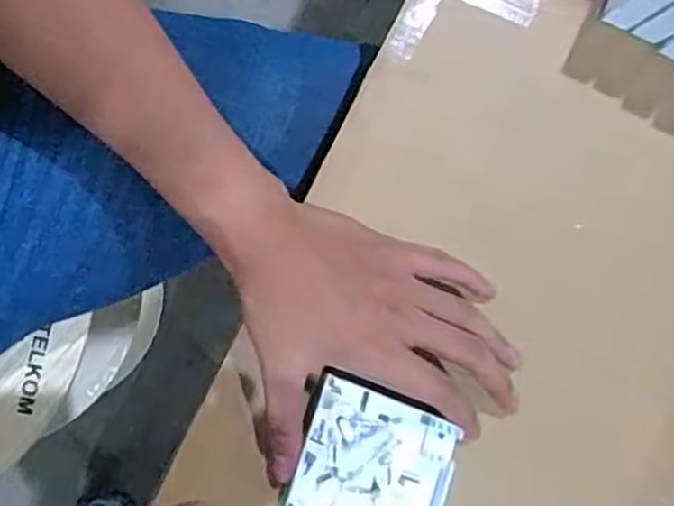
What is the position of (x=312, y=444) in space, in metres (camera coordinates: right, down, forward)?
(-0.020, 0.112, 0.453)

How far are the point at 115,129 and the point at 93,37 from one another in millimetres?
54

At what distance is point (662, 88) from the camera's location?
0.519 metres

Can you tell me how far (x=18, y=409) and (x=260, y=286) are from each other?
23.0 centimetres

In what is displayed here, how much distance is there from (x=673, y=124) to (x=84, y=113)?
1.282ft

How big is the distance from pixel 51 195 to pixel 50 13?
0.113 meters

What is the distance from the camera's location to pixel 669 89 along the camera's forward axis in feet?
1.708

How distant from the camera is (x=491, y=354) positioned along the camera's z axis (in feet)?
1.503

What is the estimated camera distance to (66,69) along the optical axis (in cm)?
35.1

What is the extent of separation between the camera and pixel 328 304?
424 mm

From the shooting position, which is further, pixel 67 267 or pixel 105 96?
pixel 67 267

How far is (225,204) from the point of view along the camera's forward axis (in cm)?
39.3

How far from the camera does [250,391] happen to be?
0.455 meters

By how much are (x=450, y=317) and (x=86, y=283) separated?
0.224 metres

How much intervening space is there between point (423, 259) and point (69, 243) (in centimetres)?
22.0

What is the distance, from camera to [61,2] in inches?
13.01

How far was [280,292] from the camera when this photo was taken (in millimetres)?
419

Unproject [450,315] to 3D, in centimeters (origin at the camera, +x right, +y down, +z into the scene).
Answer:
(6.3, 3.4, 45.4)

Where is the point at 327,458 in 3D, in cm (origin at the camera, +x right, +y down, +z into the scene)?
(-1.1, 12.0, 45.3)
